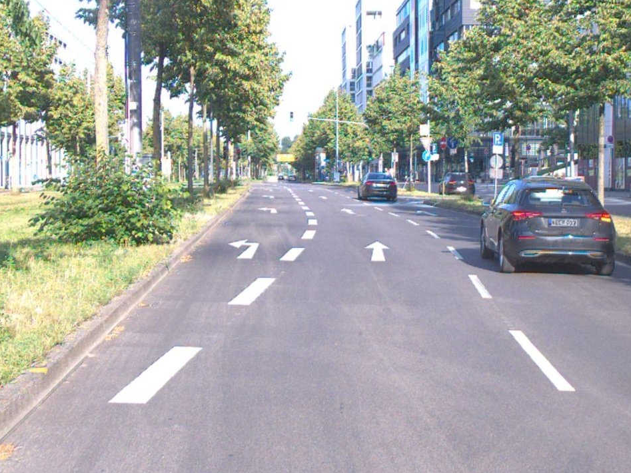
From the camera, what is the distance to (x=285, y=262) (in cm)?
1822

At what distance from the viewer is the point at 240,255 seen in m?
19.3

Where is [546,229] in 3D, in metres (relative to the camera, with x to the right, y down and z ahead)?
(3.45, -0.11, 16.13)

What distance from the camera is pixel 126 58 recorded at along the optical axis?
23677mm

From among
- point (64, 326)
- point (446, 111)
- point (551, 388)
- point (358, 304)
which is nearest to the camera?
point (551, 388)

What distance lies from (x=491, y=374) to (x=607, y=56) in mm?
20007

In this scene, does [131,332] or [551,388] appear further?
[131,332]

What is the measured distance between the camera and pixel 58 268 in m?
14.2

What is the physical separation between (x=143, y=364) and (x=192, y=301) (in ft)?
13.8

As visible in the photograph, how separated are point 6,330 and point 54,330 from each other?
0.96m

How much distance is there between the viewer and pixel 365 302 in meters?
13.2

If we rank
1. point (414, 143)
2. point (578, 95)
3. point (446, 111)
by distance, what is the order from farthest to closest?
point (414, 143) → point (446, 111) → point (578, 95)

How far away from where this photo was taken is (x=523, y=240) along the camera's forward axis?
52.2 feet

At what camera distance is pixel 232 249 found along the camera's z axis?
20970mm

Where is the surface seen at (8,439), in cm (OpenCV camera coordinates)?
(-174, 109, 617)

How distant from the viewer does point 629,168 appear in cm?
6652

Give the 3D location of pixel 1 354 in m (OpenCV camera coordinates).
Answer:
(-2.24, 0.80, 7.71)

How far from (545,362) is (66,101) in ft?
201

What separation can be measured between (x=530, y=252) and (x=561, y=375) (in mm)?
7698

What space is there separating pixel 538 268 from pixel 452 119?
35373mm

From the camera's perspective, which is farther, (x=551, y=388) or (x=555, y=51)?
(x=555, y=51)

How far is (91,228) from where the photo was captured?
1857 cm

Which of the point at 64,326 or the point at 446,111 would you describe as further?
the point at 446,111
